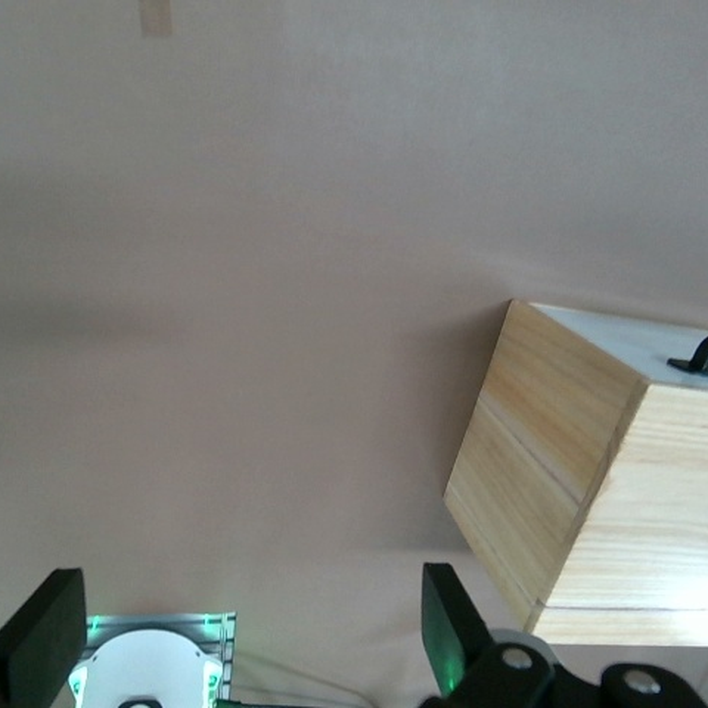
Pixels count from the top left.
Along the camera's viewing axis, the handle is 454 millimeters out.
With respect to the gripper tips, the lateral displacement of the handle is 335 millimeters right.
